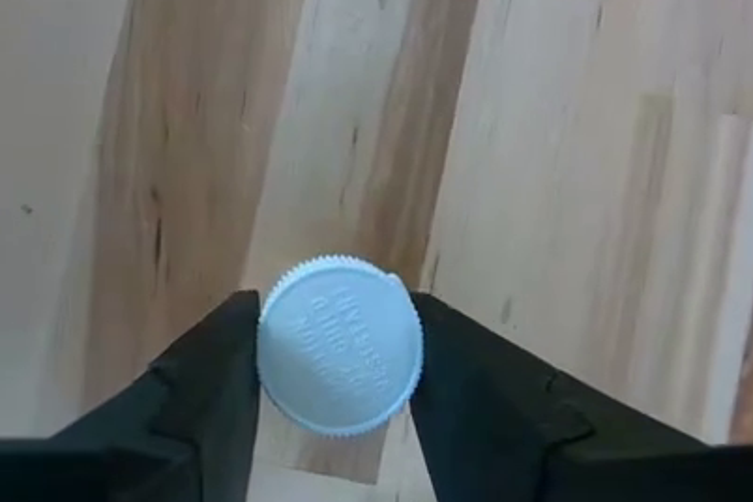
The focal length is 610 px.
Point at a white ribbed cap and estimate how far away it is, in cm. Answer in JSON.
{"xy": [338, 349], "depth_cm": 9.0}
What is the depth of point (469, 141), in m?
0.158
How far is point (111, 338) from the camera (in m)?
0.154
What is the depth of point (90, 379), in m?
0.154
